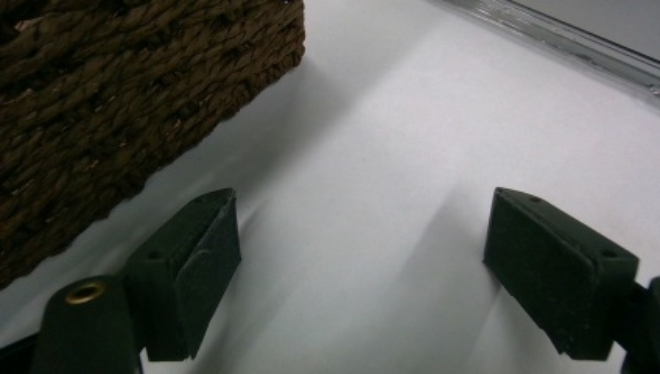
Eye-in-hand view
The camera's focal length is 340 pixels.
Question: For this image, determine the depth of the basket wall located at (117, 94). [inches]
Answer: 3.5 in or so.

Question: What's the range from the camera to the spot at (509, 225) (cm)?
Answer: 8.0 cm from the camera.

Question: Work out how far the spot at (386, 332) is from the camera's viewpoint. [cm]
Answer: Depth: 9.1 cm.

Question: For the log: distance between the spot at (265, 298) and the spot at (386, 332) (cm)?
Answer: Best guess: 3.5 cm.

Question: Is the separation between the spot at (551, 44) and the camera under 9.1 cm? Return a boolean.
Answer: false

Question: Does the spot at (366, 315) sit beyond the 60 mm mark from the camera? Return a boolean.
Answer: true

